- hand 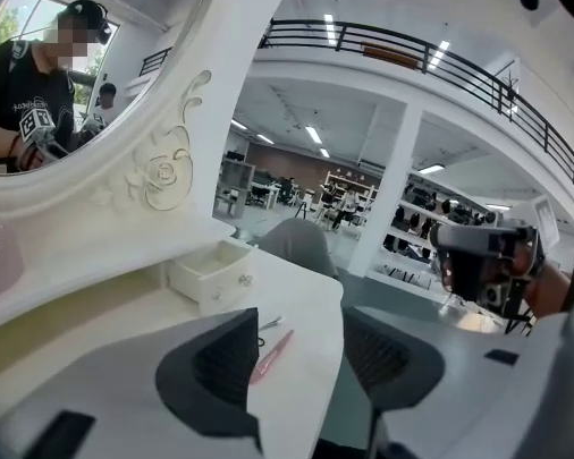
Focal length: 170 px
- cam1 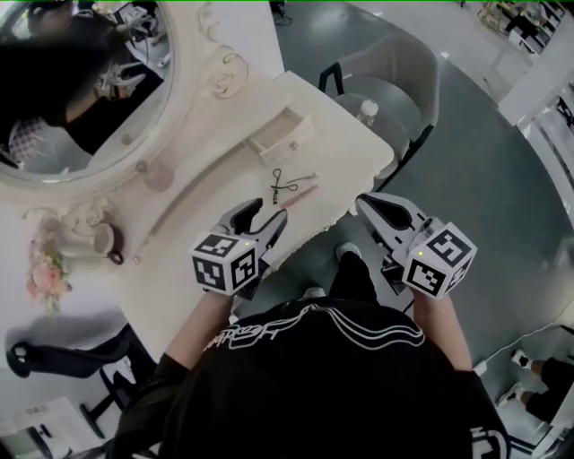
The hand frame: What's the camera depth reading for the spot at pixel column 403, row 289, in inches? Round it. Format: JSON {"estimate_in": 95}
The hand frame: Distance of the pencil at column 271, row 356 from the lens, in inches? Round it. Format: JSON {"estimate_in": 8}
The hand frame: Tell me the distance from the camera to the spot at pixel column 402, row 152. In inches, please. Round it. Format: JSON {"estimate_in": 69}
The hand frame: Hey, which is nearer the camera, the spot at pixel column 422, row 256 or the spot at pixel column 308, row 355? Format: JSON {"estimate": "spot at pixel column 308, row 355"}
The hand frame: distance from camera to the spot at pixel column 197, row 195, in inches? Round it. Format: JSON {"estimate_in": 18}
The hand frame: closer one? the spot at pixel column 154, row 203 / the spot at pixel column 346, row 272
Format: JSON {"estimate": "spot at pixel column 154, row 203"}
